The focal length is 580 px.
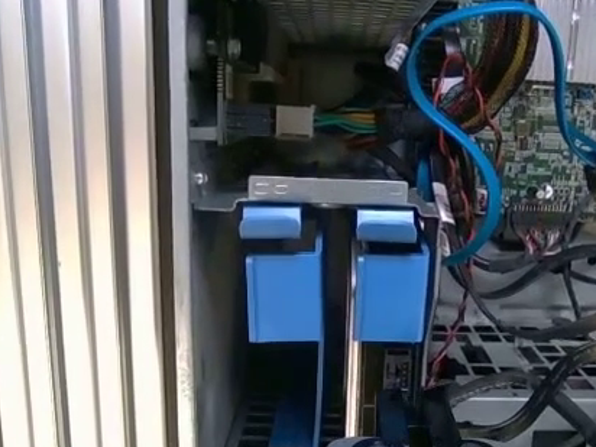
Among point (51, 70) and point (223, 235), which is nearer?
point (223, 235)

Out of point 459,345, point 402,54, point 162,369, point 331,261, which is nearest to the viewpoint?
point 331,261

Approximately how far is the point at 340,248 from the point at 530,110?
16.2 centimetres

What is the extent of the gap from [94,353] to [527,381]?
0.23 metres

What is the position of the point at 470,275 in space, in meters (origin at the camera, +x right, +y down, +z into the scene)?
(0.093, 0.028, 0.300)

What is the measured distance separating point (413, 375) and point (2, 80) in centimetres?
25.9

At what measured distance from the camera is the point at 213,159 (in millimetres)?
167

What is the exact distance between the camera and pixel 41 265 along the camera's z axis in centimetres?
32.5

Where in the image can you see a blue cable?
(492, 184)

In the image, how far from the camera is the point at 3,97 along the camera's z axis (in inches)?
12.24

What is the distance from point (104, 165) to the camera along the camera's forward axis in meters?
0.32

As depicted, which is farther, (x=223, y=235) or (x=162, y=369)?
(x=162, y=369)

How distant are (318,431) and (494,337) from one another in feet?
0.40

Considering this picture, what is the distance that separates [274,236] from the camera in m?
0.16

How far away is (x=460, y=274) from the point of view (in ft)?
1.01

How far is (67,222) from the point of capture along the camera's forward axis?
1.052 ft

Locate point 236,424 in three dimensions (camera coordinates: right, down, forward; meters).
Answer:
(-0.026, 0.085, 0.244)

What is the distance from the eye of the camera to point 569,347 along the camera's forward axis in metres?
0.28
